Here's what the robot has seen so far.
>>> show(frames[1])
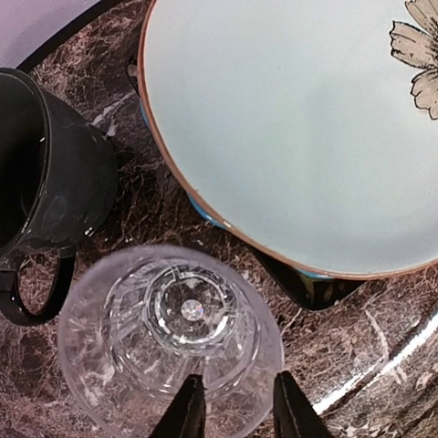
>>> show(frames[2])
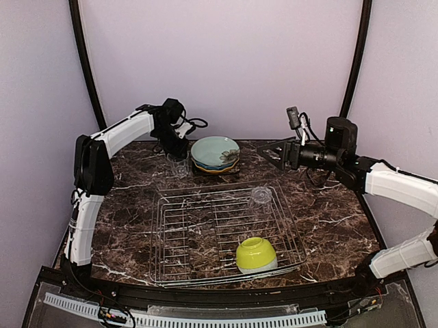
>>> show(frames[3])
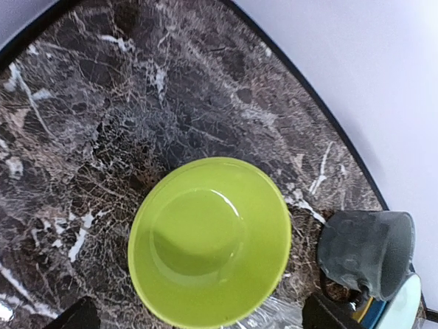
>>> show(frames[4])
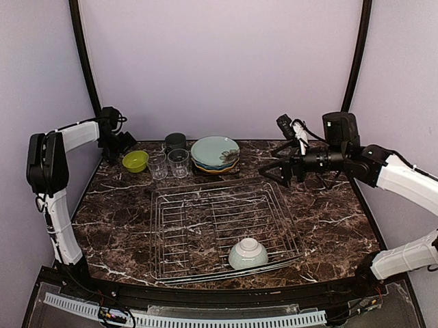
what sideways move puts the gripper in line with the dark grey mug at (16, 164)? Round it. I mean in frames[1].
Should be 15 centimeters to the left.
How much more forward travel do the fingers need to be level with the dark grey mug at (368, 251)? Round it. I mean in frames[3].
Estimated 8 centimeters.
